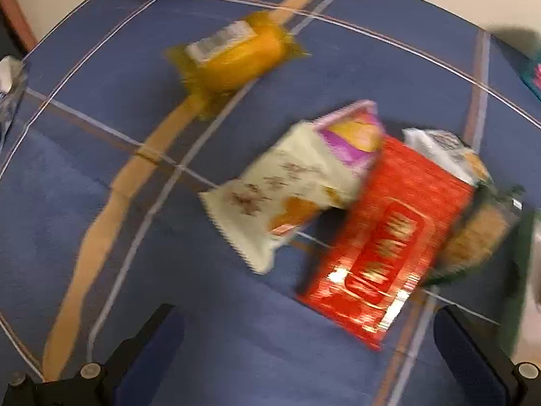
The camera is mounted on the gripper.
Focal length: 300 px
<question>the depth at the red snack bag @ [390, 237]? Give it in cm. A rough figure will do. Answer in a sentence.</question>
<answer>The z-distance from the camera to the red snack bag @ [390, 237] is 16 centimeters.</answer>
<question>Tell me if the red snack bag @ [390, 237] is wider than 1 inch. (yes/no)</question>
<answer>yes</answer>
